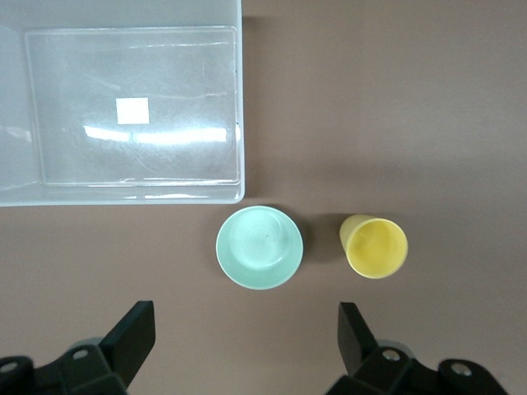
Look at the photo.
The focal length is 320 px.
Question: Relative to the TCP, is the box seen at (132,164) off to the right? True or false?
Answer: false

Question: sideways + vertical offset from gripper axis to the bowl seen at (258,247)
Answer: It's 1 millimetre to the left and 35 millimetres down in the gripper's frame.

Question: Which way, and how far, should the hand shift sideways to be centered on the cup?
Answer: My estimate is 165 millimetres to the right.

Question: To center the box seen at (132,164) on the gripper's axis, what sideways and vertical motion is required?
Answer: Aligning the claw with the box seen at (132,164) in the gripper frame takes 183 millimetres to the left and 89 millimetres up.

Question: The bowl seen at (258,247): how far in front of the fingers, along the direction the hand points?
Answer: 314 millimetres more.

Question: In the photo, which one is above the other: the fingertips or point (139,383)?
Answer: In the photo, the fingertips are above point (139,383).

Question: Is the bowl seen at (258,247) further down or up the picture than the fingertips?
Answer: The bowl seen at (258,247) is further up in the picture.

